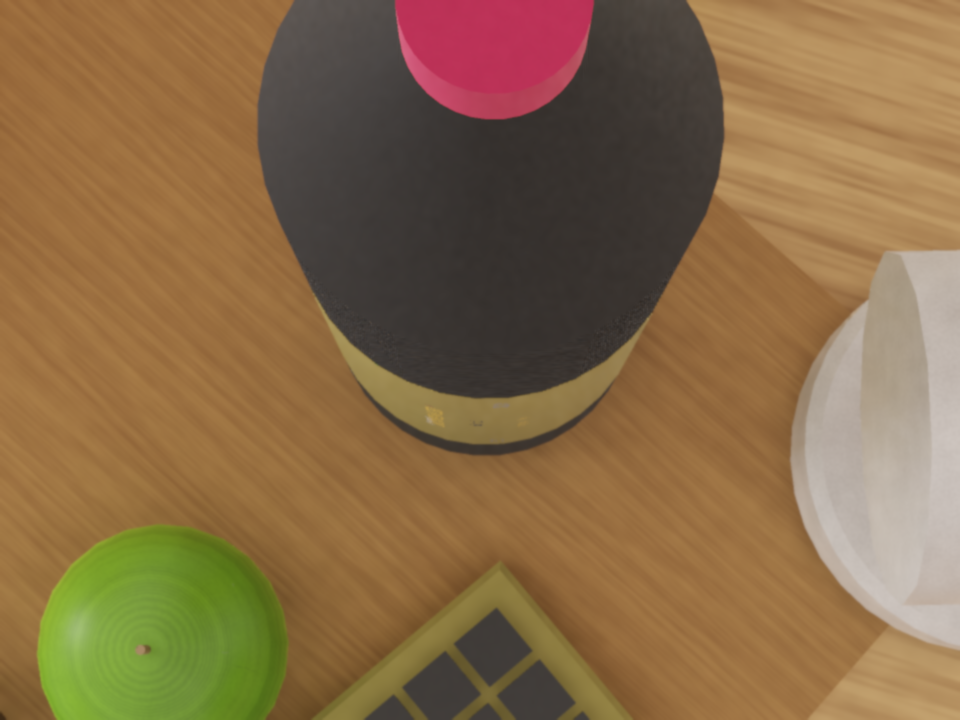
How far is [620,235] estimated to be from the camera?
1.232ft

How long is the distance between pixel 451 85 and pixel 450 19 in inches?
0.40

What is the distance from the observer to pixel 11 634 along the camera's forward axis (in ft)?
2.019

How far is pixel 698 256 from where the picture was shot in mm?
630

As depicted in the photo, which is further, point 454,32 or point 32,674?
point 32,674

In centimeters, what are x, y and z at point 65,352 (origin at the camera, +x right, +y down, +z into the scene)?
(-12.3, -0.2, 62.6)

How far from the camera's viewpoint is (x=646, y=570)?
0.618 metres

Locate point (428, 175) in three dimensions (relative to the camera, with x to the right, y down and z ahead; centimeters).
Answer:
(-0.9, -3.1, 35.4)

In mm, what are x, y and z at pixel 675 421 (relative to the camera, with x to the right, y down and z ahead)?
(58, 18, 624)

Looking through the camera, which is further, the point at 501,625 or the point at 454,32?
the point at 501,625

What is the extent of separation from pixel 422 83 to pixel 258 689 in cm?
27.5

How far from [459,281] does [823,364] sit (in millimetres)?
242

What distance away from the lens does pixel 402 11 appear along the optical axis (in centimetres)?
31.9

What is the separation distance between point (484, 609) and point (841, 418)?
11.4cm

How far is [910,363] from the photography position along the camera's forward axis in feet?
1.624

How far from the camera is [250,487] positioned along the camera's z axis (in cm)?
62.1

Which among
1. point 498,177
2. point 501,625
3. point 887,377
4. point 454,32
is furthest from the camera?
point 501,625

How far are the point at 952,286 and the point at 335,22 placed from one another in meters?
0.184

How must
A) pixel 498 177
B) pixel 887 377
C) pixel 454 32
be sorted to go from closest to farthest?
pixel 454 32
pixel 498 177
pixel 887 377

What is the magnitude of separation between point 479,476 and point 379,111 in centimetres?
28.0

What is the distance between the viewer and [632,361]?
0.626m

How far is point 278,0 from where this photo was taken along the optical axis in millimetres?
640
